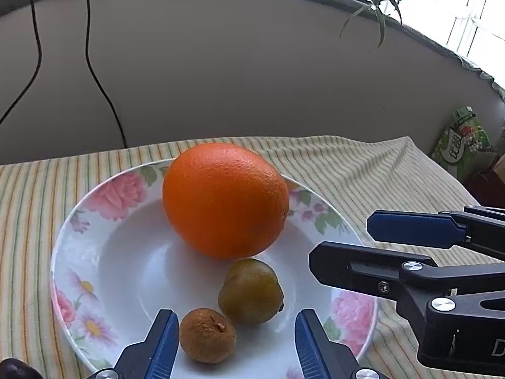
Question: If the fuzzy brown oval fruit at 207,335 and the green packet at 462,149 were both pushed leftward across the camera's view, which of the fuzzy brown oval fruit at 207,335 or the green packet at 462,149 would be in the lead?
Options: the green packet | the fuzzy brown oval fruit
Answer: the fuzzy brown oval fruit

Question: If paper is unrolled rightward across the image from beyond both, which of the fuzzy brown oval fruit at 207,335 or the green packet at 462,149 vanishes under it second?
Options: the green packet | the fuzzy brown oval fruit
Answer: the green packet

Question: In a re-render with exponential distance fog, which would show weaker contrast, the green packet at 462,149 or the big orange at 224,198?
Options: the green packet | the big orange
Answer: the green packet

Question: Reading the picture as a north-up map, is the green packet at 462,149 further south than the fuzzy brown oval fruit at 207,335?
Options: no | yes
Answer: no

